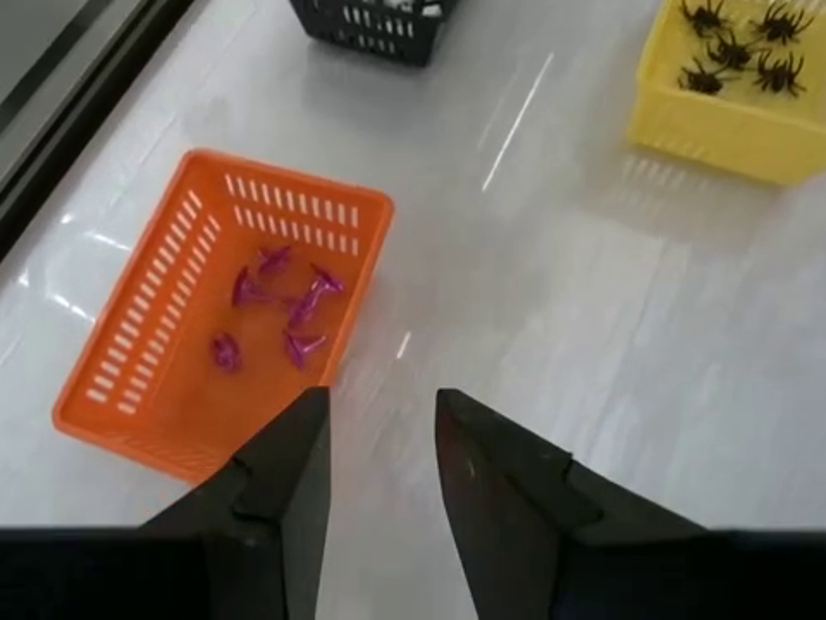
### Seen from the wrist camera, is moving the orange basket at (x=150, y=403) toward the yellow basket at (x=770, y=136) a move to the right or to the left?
Right.

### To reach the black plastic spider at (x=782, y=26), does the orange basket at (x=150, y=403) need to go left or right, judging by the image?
Right.

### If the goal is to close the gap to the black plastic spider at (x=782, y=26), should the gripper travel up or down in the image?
Up.

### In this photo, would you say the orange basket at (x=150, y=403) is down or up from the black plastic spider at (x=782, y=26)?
Down.

